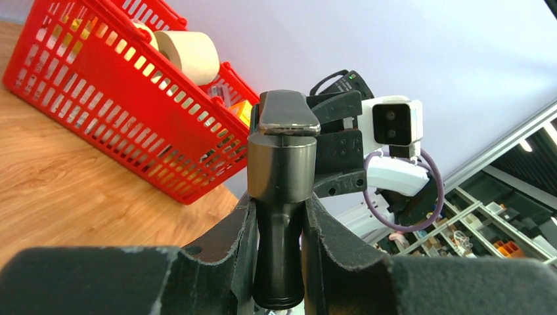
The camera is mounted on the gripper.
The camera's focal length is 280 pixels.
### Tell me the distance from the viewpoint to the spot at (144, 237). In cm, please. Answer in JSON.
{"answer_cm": 48.4}

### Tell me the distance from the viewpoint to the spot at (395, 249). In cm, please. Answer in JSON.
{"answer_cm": 505.9}

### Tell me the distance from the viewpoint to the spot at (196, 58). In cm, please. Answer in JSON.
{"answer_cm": 57.9}

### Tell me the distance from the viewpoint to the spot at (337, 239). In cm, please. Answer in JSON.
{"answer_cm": 8.5}

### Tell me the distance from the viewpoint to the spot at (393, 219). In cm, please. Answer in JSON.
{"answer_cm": 55.7}

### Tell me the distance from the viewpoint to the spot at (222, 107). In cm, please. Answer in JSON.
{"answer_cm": 48.0}

